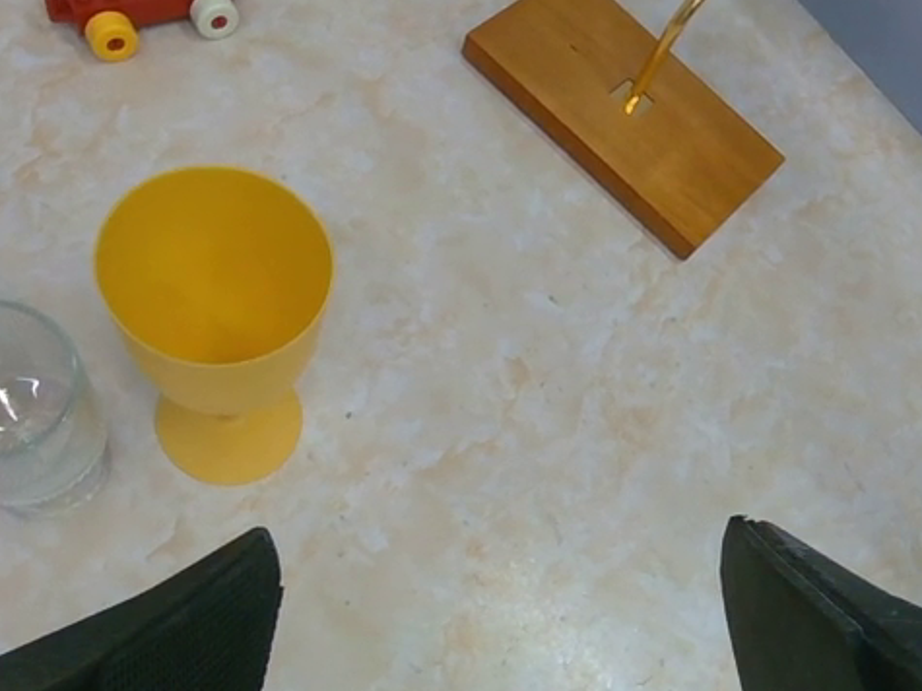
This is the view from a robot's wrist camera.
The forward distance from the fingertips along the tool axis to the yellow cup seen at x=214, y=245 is 20.2 centimeters.
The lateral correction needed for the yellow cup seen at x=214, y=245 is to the left.
